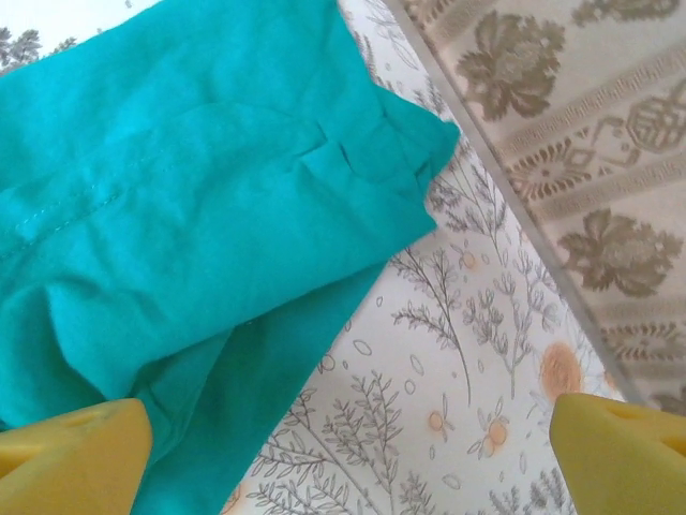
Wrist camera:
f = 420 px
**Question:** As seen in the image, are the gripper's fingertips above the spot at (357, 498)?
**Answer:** yes

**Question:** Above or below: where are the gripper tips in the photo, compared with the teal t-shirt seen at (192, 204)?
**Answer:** below

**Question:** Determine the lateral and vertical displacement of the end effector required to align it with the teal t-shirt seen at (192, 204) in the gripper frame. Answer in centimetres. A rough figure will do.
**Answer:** left 5 centimetres, up 3 centimetres

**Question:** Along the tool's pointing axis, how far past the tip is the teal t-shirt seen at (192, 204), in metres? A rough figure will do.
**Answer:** around 0.07 metres

